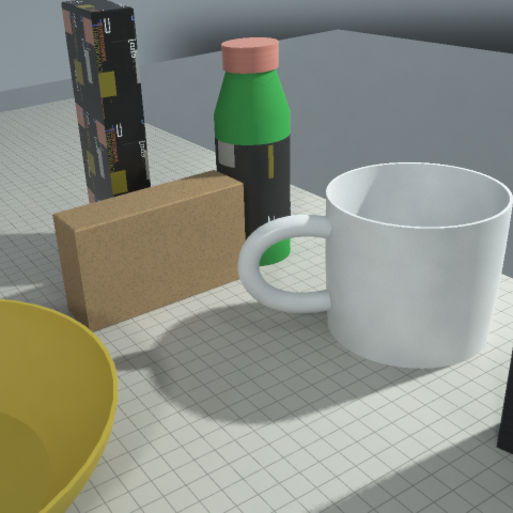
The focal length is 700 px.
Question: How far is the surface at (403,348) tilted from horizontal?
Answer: roughly 87 deg

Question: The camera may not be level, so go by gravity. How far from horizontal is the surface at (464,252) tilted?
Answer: roughly 90 deg

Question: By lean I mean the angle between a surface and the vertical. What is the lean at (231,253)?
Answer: roughly 0 deg

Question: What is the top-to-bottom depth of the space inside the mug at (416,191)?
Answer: roughly 2.6 inches

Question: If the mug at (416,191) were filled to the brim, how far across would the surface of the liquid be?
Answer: roughly 3.0 inches

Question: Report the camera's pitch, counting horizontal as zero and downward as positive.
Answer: roughly 27 deg

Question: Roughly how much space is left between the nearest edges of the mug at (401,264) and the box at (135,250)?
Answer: roughly 1.8 inches

